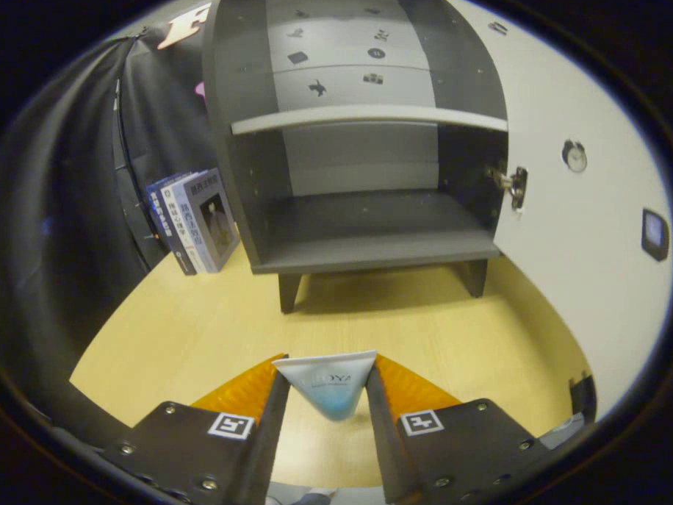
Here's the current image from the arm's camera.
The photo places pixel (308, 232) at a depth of 36.7 cm.
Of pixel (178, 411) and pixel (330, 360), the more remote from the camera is pixel (330, 360).
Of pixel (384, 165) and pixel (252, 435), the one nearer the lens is pixel (252, 435).
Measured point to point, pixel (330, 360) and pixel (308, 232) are 27.4 cm apart.
